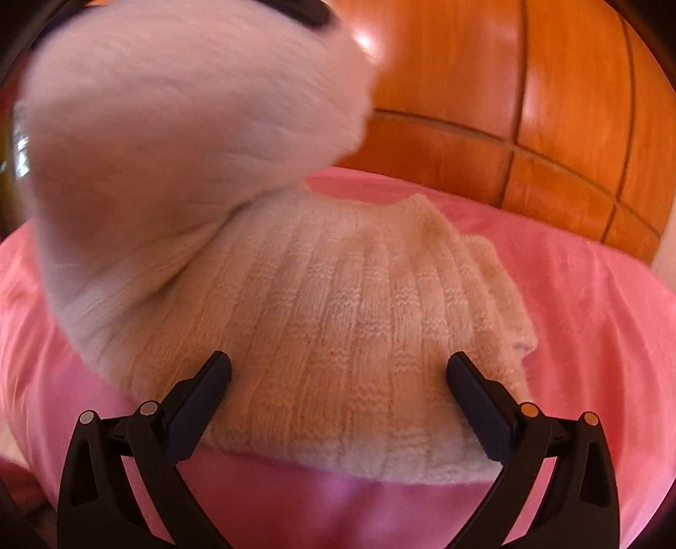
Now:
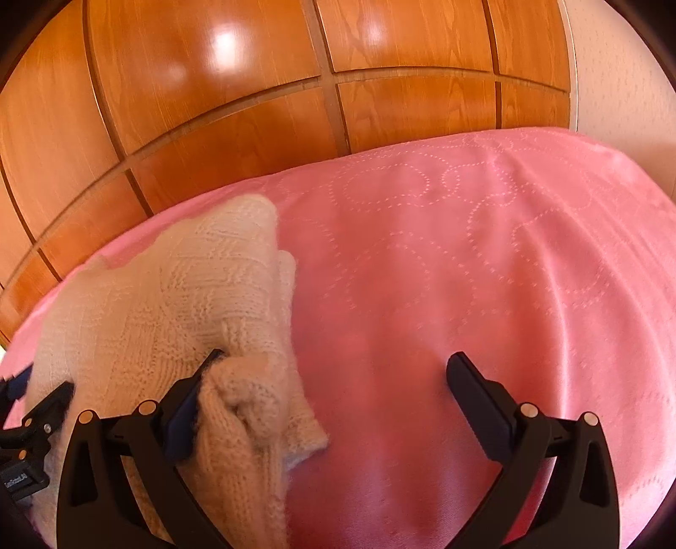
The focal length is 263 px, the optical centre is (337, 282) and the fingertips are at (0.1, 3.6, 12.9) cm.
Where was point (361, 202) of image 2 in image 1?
[524, 249]
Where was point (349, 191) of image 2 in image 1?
[515, 239]
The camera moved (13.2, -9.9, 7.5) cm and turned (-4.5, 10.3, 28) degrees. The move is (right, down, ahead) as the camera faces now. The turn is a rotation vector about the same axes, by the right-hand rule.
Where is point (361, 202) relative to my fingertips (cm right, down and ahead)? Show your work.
Same point in image 1: (524, 249)
Lens distortion: too large to triangulate
Estimated depth ≈ 26.4 cm
Right of the camera ≈ 2.5 cm
Down from the camera ≈ -8.3 cm
Offset = (right, down, depth) - fingertips = (2.5, -8.3, 26.4) - (0.1, 3.6, 12.9) = (2.4, -11.9, 13.5) cm
Between the fingers? no
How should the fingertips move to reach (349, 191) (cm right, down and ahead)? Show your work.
Same point in image 1: (515, 239)
Lens distortion: too large to triangulate
Estimated depth ≈ 29.0 cm
Right of the camera ≈ 1.4 cm
Down from the camera ≈ -10.4 cm
Offset = (right, down, depth) - fingertips = (1.4, -10.4, 29.0) - (0.1, 3.6, 12.9) = (1.3, -14.0, 16.1) cm
Between the fingers? no
